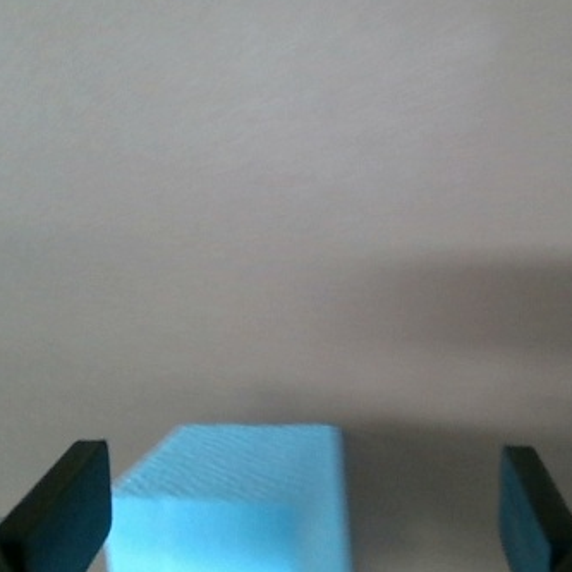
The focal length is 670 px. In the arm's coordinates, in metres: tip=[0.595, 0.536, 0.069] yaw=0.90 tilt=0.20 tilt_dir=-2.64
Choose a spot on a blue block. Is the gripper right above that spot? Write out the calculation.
Blue block: pixel (231, 536)
Where the gripper would land: (360, 377)
Gap right in the picture ~ -0.025 m
Gap up in the picture ~ -0.026 m
Picture right, in the arm's axes = (cos(yaw), sin(yaw)) = (cos(0.90), sin(0.90)) = (0.622, 0.783)
Picture up, in the arm's axes = (-sin(yaw), cos(yaw)) = (-0.783, 0.622)
Move = gap right * picture right + gap up * picture up = -0.025 * (0.622, 0.783) + (-0.026) * (-0.783, 0.622) = (0.005, -0.036) m
New position = tip + move = (0.595, 0.536) + (0.005, -0.036) = (0.600, 0.500) m
Distance to move = sqrt(0.005**2 + (-0.036)**2) = 0.036 m
Lined up (within 0.02 m)? 0.036 >= 0.02, so no
